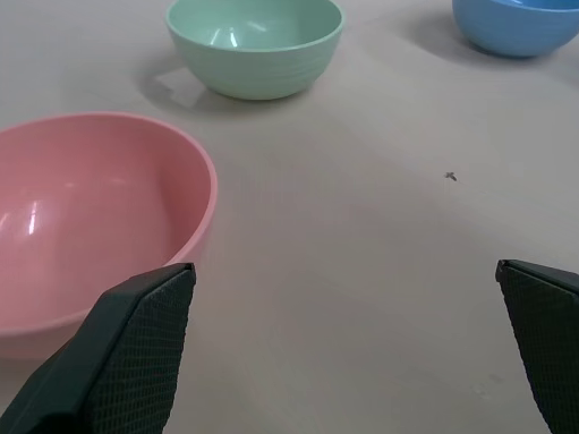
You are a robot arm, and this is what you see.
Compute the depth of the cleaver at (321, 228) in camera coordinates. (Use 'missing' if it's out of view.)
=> missing
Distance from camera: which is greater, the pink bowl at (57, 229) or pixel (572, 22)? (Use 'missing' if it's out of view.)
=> pixel (572, 22)
